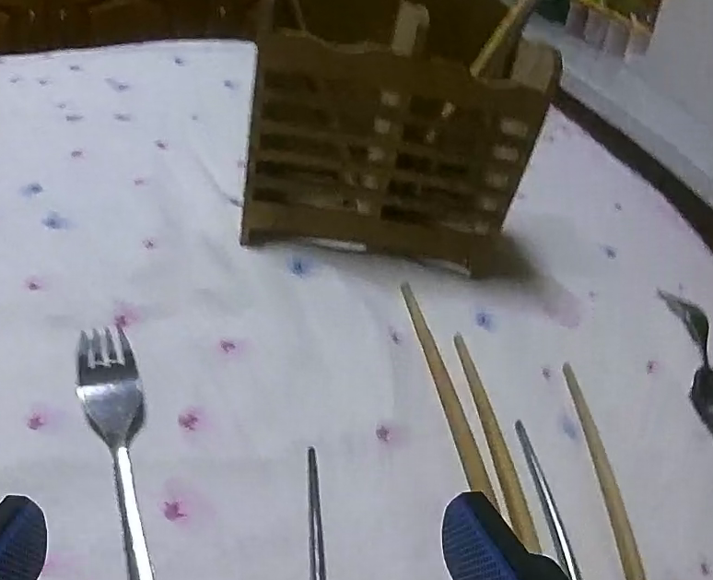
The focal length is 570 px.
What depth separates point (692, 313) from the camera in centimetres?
36.5

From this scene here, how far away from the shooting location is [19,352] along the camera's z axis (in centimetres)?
20.3

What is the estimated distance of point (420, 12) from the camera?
24.0 cm

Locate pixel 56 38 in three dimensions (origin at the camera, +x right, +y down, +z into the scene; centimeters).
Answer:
(-62.7, -58.0, 104.7)

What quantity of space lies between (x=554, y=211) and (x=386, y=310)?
8.51 inches

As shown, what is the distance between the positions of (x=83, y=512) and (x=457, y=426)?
15.2 centimetres

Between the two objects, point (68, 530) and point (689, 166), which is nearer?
point (68, 530)

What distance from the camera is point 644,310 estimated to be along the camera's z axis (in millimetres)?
354

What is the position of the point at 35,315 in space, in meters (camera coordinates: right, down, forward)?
(-0.140, 0.009, 0.221)

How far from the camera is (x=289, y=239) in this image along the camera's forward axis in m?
0.307

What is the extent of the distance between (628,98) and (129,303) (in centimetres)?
71.3

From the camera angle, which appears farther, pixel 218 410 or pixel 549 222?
pixel 549 222

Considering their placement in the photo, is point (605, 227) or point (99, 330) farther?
point (605, 227)

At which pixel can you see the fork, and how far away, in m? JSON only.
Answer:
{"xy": [129, 525], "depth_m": 0.162}

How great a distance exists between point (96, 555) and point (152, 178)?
239mm

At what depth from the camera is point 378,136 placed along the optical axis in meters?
0.272

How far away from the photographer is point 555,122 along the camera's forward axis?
2.014 feet

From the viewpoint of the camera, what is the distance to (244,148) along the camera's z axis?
1.263 ft
